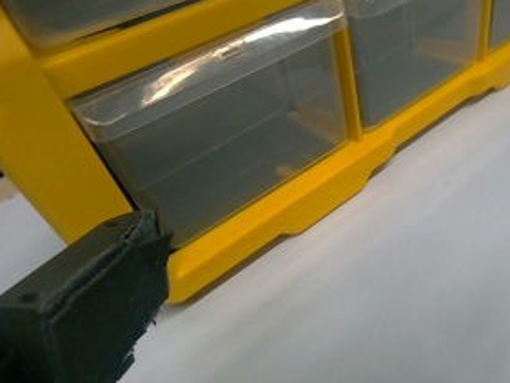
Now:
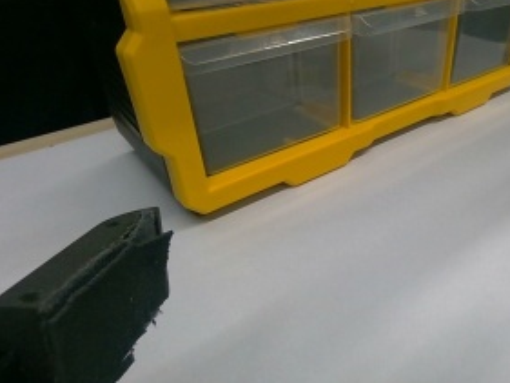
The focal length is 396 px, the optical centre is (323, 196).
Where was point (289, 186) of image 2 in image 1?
[290, 235]
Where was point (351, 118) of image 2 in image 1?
[361, 127]
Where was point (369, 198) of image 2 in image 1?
[399, 245]
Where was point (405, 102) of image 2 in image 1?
[432, 87]
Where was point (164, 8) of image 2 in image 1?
[21, 53]
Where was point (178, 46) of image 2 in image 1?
[70, 104]
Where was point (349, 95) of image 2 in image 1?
[355, 99]
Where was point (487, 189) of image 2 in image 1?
out of view
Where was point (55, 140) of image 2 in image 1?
[13, 188]
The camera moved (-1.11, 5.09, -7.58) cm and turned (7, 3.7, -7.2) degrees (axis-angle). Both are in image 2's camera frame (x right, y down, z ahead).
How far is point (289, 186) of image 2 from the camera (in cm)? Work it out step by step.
Same point in image 1: (290, 235)
Lens distortion: small
Corrected for the turn = (290, 235) rotated by (-7, -3.7, 7.2) degrees = (255, 279)
Shift in y = 279 - 186 = 93 px
Pixels from centre = 279 - 196 = 83 px
Depth = (focal length * move down - pixels from centre * move ahead) / shift = (396 * 5.09 - 83 * (-7.58)) / 93 = (2015.64 - (-629.14)) / 93 = 2644.78 / 93 = 28.4 cm
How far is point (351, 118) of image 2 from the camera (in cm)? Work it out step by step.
Same point in image 1: (361, 127)
Lens distortion: small
Corrected for the turn = (361, 127) rotated by (-7, -3.7, 7.2) degrees = (340, 180)
Shift in y = 180 - 118 = 62 px
Pixels from centre = 180 - 196 = -16 px
Depth = (focal length * move down - pixels from centre * move ahead) / shift = (396 * 5.09 - (-16) * (-7.58)) / 62 = (2015.64 - 121.28) / 62 = 1894.36 / 62 = 30.6 cm
